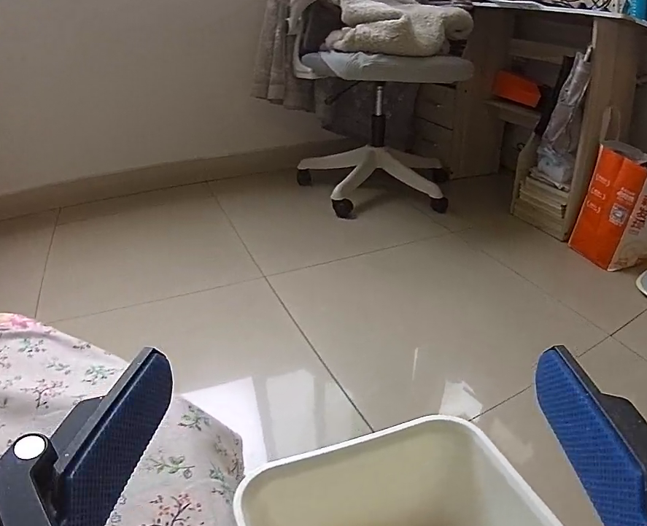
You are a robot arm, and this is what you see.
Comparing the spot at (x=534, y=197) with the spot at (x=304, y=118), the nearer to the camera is the spot at (x=534, y=197).
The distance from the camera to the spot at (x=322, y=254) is 47.4 inches.
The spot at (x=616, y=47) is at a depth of 38.8 inches.
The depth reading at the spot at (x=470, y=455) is 14.5 inches.
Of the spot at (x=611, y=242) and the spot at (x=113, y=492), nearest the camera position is the spot at (x=113, y=492).
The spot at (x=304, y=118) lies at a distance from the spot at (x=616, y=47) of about 47.1 inches.
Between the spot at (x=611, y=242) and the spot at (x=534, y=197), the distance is 13.0 inches.
